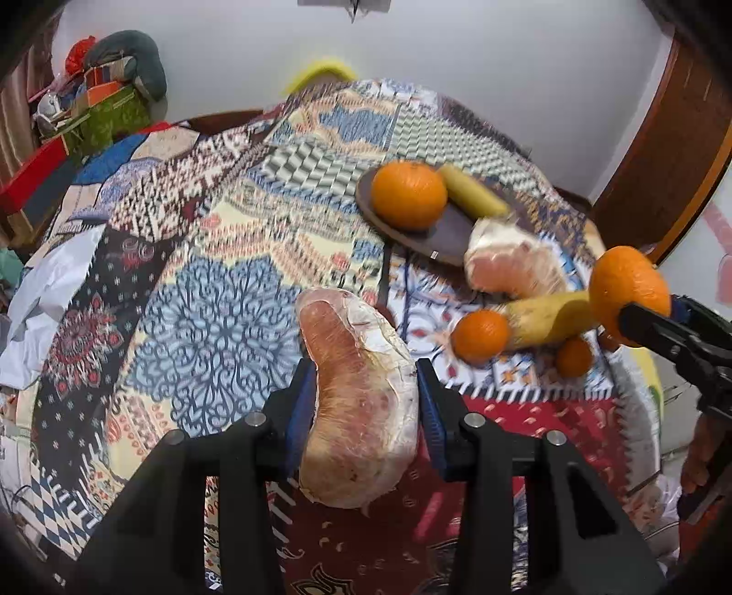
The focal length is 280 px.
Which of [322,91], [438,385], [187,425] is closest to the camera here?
[438,385]

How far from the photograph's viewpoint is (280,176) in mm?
252

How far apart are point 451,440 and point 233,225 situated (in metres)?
0.204

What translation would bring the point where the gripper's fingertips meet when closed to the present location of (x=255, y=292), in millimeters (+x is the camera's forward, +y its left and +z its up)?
(40, 71, 36)

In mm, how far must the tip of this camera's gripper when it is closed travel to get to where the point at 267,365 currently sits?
56

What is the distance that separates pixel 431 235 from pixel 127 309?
0.881 feet

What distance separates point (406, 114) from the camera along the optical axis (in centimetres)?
44.0

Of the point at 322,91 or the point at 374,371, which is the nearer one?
the point at 374,371

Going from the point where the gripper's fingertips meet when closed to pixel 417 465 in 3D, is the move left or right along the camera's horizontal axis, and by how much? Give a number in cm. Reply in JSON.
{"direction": "right", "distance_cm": 2.6}

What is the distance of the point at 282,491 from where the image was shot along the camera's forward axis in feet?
0.355

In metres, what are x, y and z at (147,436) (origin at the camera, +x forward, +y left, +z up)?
(0.103, 0.119, -0.077)

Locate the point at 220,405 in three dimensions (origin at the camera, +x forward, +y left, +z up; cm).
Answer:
(12.5, 7.7, -5.8)

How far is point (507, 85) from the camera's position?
1.056 metres

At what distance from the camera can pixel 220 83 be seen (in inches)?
37.63

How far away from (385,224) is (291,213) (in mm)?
80

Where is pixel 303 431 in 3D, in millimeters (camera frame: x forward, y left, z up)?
(81, 20, -44)

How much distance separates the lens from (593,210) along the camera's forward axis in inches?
63.72

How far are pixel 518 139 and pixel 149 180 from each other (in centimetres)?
182.5

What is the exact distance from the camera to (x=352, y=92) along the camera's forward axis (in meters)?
0.424

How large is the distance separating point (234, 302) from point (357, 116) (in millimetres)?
388

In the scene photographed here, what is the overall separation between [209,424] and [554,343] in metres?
0.228

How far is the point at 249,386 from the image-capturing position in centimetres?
13.5

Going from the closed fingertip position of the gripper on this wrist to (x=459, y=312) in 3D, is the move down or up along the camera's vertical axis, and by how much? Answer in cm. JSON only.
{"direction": "up", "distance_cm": 2.2}

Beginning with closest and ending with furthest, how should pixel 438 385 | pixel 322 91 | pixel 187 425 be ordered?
pixel 438 385
pixel 187 425
pixel 322 91

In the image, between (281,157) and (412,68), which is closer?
(281,157)

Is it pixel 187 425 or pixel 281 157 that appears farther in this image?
pixel 281 157

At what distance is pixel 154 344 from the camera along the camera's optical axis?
12.9 centimetres
